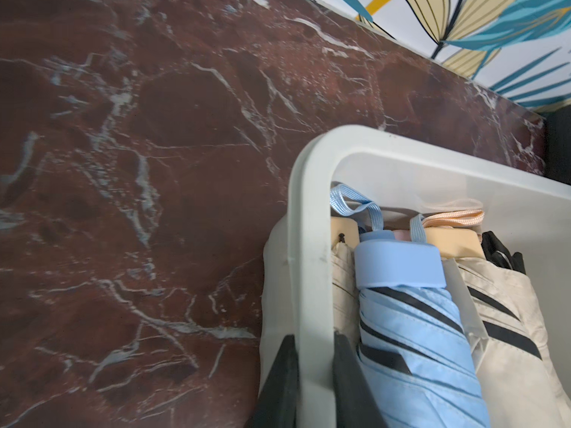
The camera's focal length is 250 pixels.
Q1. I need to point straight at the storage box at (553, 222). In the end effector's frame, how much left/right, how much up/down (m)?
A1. Shift 0.201 m to the right and 0.022 m down.

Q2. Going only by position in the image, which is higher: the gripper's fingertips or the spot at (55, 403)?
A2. The gripper's fingertips are higher in the image.

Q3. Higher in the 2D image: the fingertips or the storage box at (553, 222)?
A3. In the 2D image, the storage box at (553, 222) appears higher than the fingertips.

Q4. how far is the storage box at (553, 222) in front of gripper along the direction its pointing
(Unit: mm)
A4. 119 mm in the pointing direction.

